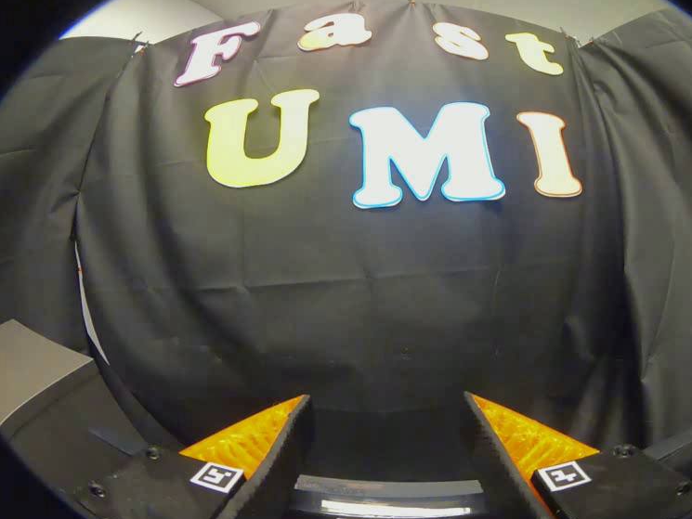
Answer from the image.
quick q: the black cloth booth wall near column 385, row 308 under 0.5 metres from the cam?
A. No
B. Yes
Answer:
A
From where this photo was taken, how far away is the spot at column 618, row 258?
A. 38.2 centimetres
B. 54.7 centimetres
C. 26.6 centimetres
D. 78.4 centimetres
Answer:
B
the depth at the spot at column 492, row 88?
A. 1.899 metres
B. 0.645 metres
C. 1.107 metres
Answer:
B
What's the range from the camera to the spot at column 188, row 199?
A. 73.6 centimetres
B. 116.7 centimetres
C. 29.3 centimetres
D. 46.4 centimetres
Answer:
A
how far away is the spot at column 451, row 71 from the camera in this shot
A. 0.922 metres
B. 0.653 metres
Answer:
B
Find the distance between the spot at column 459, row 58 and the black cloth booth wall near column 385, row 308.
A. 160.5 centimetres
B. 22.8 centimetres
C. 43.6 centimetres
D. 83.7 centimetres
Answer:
D
